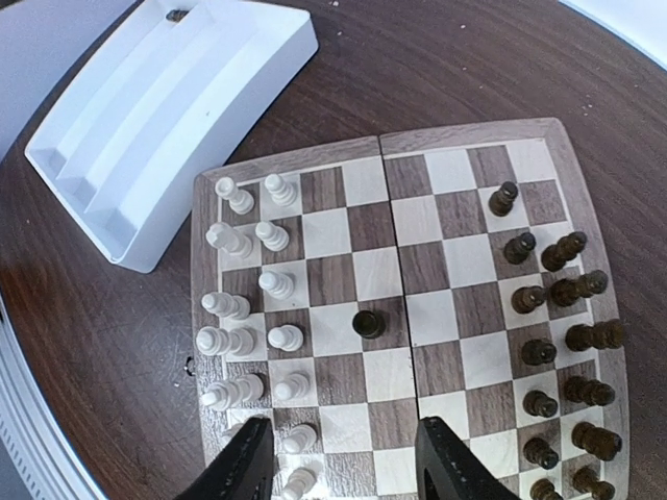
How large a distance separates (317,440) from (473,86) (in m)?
0.293

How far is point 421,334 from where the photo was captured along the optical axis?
19.8 cm

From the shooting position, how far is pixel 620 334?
0.132 m

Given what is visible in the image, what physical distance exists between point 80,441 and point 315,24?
0.478 metres

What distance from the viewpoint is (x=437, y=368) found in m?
0.192

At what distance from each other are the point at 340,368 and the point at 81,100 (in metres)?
0.439

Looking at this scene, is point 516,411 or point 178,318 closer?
point 516,411

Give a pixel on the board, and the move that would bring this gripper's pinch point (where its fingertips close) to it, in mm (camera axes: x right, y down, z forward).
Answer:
(370, 376), offset (17, 21, 105)

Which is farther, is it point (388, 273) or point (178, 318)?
point (178, 318)

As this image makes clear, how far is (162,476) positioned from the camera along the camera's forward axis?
0.728ft

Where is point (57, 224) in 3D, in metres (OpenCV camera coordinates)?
(-0.316, -0.026, 0.311)

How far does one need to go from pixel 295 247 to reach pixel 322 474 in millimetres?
145

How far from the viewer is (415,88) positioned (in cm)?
27.4

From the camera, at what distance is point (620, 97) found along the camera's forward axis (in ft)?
0.790

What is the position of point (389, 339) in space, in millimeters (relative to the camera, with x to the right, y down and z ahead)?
(30, 53, 201)

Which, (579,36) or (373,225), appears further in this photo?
(579,36)

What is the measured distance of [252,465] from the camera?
0.074m

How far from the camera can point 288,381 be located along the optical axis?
18.3 centimetres
